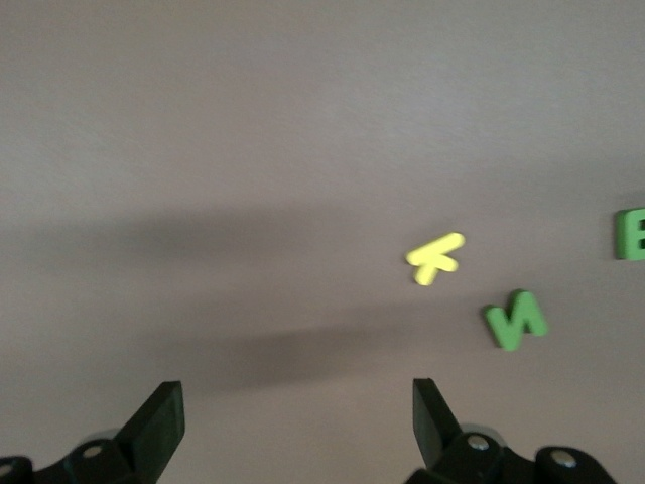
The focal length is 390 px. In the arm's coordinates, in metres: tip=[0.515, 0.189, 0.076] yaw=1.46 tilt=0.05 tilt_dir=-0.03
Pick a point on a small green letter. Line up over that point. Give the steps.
Small green letter: at (630, 221)
Spot straight below the gripper: (305, 318)
Error right in the picture: about 0.196 m
Error up in the picture: about 0.059 m
Picture right, in the arm's axes = (cos(yaw), sin(yaw)) = (cos(1.46), sin(1.46)) = (0.111, 0.994)
Picture up, in the arm's axes = (-sin(yaw), cos(yaw)) = (-0.994, 0.111)
Move = error right * picture right + error up * picture up = 0.196 * (0.111, 0.994) + 0.059 * (-0.994, 0.111) = (-0.037, 0.201) m
Goal = tip + move = (0.515, 0.189) + (-0.037, 0.201) = (0.478, 0.390) m
Distance to move = sqrt((-0.037)^2 + 0.201^2) = 0.204 m
Lined up to begin with (within 0.02 m)? 0.204 >= 0.02, so no
